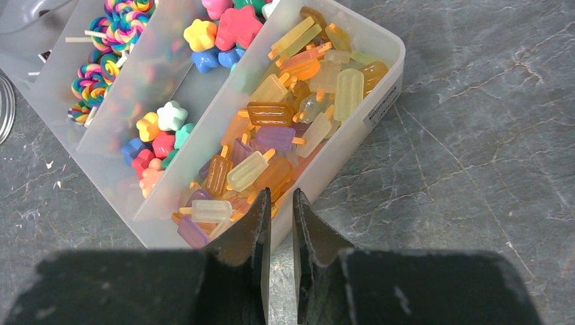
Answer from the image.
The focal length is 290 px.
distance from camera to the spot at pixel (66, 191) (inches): 11
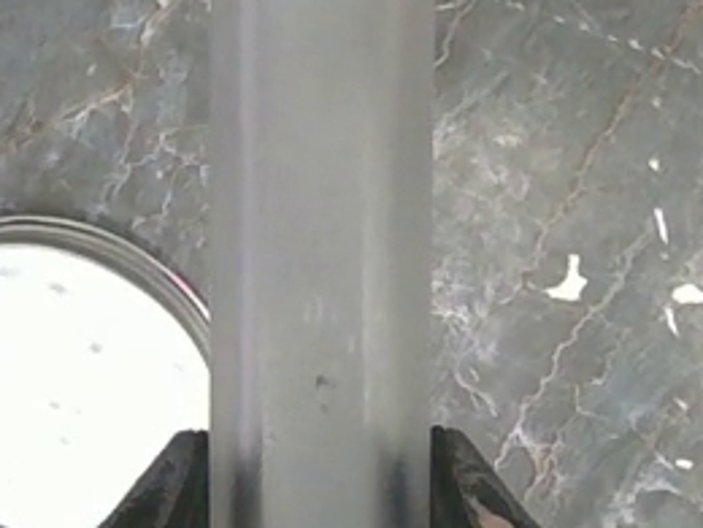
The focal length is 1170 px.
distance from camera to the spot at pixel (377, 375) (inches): 5
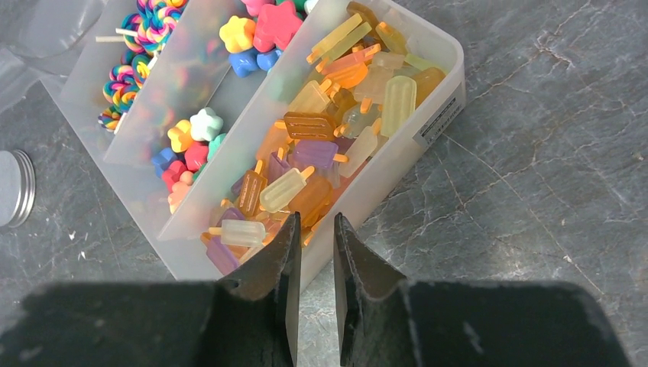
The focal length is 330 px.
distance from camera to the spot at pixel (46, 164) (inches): 13
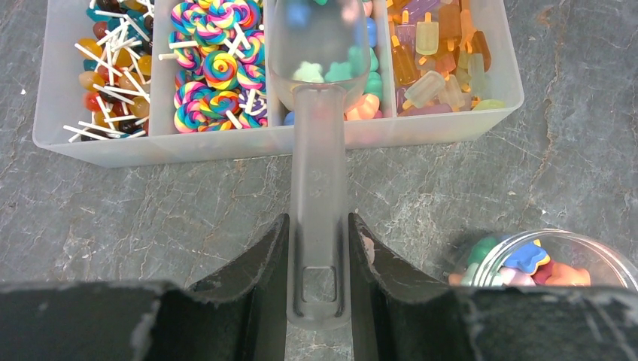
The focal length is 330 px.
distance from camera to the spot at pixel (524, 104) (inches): 9
